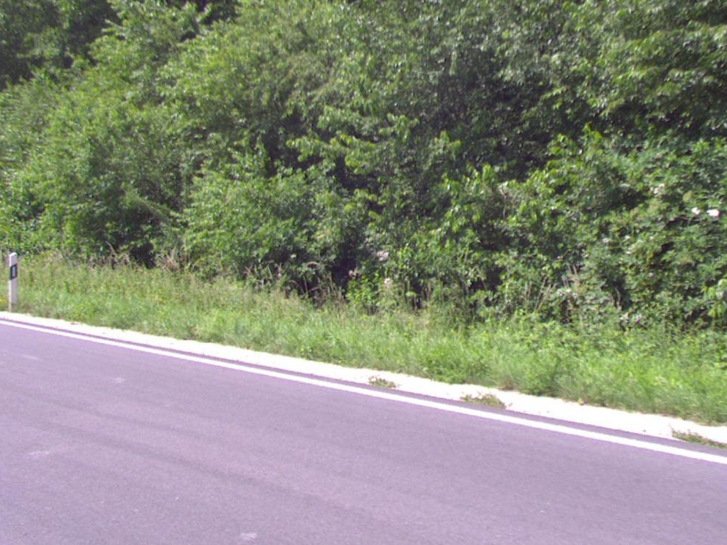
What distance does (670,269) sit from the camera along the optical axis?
1010 cm

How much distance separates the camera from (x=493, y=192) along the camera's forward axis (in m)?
12.5

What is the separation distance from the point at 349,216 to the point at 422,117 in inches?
91.0

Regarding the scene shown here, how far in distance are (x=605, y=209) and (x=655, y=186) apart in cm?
86

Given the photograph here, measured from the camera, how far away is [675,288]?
973 cm

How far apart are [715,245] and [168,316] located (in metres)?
7.78

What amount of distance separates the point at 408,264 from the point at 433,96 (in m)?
3.74

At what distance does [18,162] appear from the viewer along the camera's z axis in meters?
26.0

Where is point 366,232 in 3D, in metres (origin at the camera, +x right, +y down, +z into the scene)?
(0.06, -0.76, 14.09)

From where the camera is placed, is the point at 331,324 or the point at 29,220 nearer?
the point at 331,324

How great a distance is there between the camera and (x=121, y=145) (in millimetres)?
18653

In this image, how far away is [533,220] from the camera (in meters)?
11.5

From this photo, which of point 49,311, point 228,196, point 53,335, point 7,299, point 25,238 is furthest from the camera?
point 25,238

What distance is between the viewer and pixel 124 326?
37.3ft

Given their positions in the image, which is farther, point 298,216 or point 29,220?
point 29,220

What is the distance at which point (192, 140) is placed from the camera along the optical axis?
71.1ft

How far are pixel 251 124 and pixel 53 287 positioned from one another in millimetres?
5583

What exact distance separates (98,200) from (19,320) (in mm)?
7856

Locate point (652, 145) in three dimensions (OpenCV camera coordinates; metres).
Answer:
(4.48, -1.91, 11.12)

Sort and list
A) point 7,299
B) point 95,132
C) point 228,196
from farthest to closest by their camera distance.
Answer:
point 95,132 → point 228,196 → point 7,299

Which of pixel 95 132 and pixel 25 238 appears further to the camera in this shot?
pixel 25 238

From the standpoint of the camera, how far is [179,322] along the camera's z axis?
34.7 ft

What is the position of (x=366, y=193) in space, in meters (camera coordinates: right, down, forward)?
(0.06, -1.63, 15.37)
